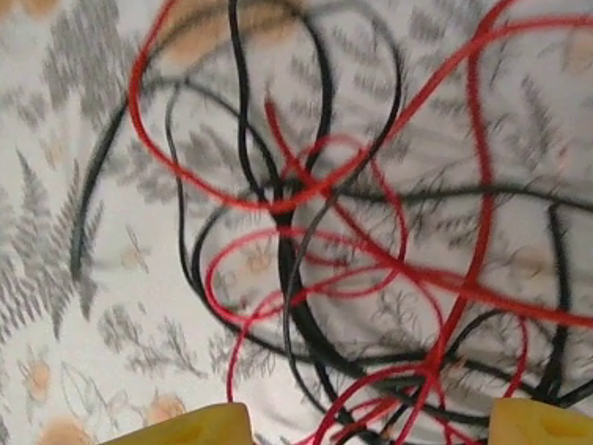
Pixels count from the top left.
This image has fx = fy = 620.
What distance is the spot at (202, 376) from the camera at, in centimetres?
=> 23.4 cm
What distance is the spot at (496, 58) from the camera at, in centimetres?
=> 19.0 cm
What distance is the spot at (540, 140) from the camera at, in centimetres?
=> 18.0 cm
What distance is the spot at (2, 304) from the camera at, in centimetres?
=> 29.9 cm
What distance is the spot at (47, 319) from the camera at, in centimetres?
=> 28.2 cm
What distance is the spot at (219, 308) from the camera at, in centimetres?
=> 23.0 cm
